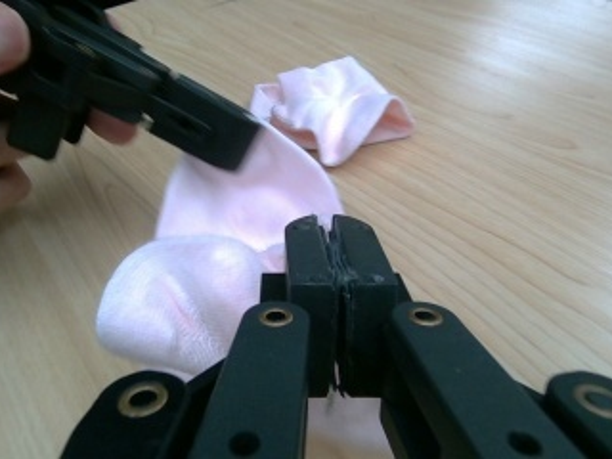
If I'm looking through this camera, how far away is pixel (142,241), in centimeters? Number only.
20.3
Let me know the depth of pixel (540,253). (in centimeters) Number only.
19.6
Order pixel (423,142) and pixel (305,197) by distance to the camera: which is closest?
pixel (305,197)
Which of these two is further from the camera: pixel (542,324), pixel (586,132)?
pixel (586,132)
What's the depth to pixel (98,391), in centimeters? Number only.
15.3
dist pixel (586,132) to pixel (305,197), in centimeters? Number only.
20.0
